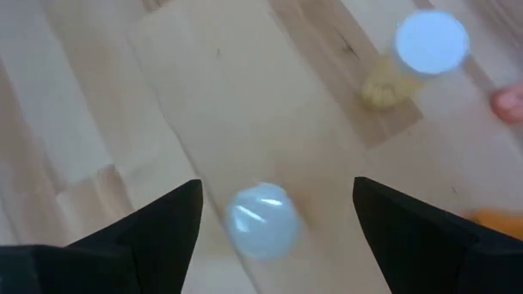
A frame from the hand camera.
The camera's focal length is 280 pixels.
the white cap @ 432,39 lateral side relative to the gripper - right
forward gap from the jaw tips along the approach axis to the white cap @ 432,39 - 12 millimetres
up-down alignment to the white cap @ 432,39, tool frame - up by 56 millimetres
